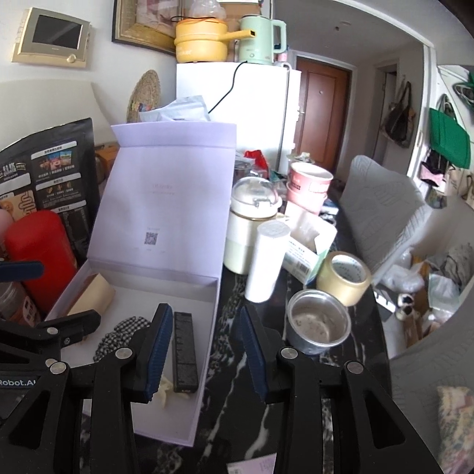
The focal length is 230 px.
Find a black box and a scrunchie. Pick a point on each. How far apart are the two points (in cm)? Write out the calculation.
Black box: pixel (185, 353), depth ≈ 24.9 cm
Scrunchie: pixel (117, 337), depth ≈ 26.4 cm
Difference across the image ≈ 9.1 cm
Depth difference = 26.4 - 24.9 = 1.5 cm
Distance = sqrt(difference across the image^2 + depth difference^2) = sqrt(9.1^2 + 1.5^2) = 9.2 cm
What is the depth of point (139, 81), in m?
0.419
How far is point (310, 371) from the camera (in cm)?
6.7
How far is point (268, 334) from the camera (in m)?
0.097
